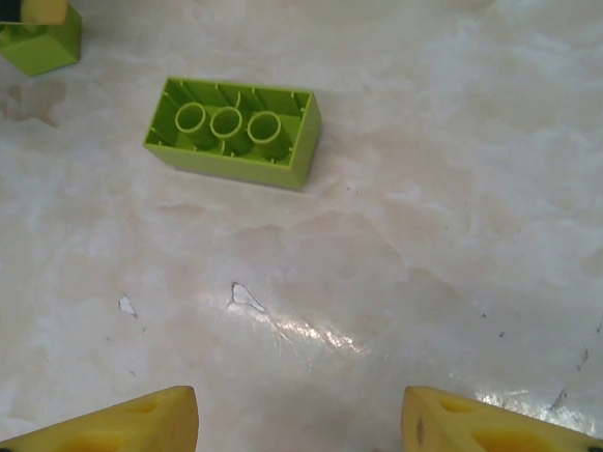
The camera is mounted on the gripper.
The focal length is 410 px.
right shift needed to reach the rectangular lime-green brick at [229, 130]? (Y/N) N.
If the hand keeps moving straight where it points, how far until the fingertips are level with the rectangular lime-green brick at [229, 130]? ~10.1 cm.
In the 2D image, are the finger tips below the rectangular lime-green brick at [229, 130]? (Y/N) Y.
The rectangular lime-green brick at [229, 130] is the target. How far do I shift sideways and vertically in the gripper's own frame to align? Left 2.8 cm, then up 4.6 cm.
